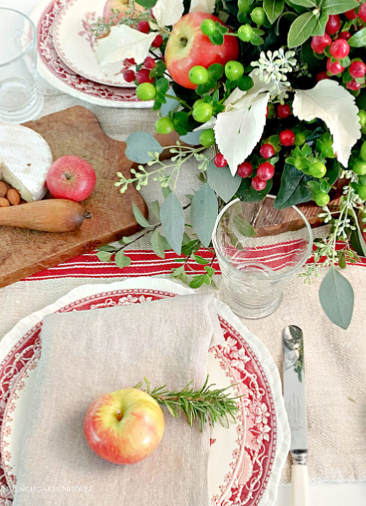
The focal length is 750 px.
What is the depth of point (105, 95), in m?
0.93
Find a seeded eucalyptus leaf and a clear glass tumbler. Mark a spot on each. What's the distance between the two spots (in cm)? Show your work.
Seeded eucalyptus leaf: pixel (172, 222), depth: about 69.8 cm
Clear glass tumbler: pixel (259, 254), depth: about 78.5 cm
Offset in the image plane: about 9.4 cm
Depth offset = 78.5 - 69.8 = 8.7 cm
Total distance = sqrt(offset in the image plane^2 + depth offset^2) = sqrt(9.4^2 + 8.7^2) = 12.8 cm
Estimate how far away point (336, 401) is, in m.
0.72
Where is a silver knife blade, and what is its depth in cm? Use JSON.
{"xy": [295, 391], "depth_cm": 71.5}
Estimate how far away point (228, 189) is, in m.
0.64
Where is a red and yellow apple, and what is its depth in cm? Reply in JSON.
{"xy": [124, 425], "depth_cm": 63.7}
